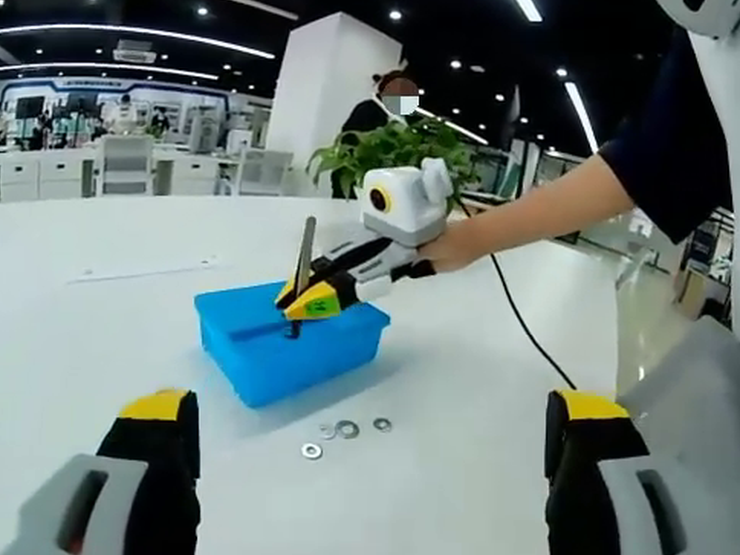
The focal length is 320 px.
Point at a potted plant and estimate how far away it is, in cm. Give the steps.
Position in the image: (392, 146)
Opposite edges: (312, 155), (471, 157)
Apparent size = √((471 - 312)² + (157 - 155)²) = 159 px
Actual size ≈ 39.8 cm
Distance = focal length × actual size / apparent size = 320 × 39.8 / 159 = 80.1 cm
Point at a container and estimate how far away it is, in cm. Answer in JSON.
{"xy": [266, 364], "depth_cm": 22.2}
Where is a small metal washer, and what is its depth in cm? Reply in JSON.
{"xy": [349, 428], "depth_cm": 23.3}
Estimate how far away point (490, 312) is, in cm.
52.0
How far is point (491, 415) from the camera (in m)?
0.271
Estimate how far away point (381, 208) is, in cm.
30.6
